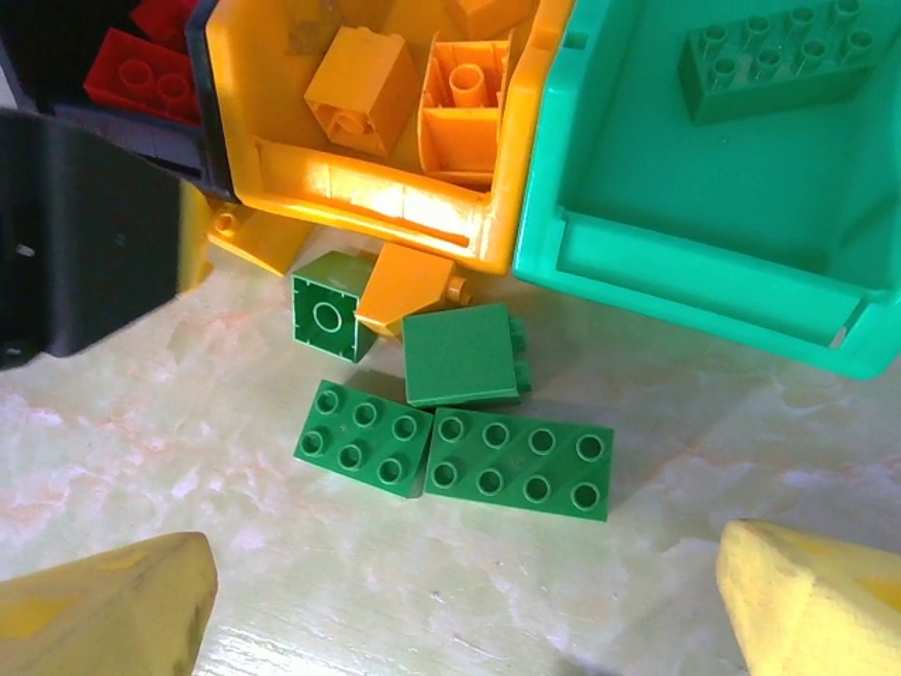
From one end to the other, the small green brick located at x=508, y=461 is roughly 6.2 cm.
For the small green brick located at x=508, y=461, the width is 3.0 cm.
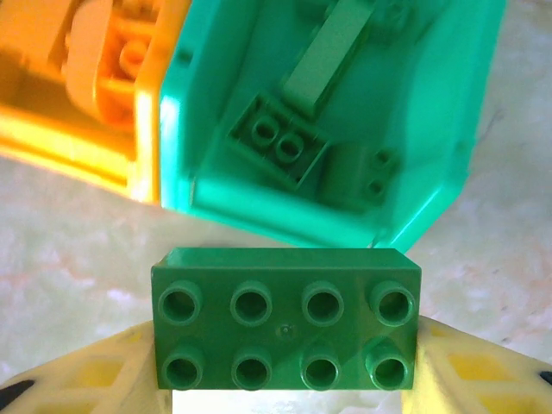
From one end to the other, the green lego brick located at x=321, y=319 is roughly 6.1 cm.
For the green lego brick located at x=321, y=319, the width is 3.4 cm.
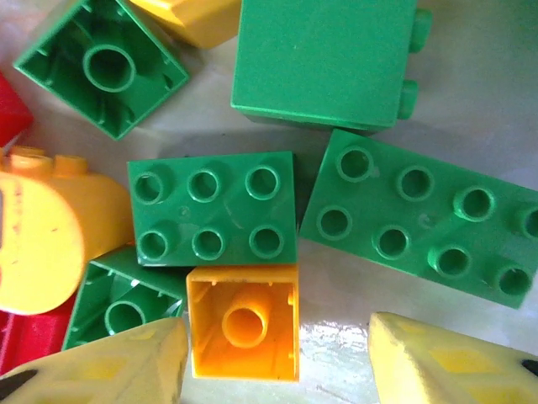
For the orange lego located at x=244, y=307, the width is 3.1 cm.
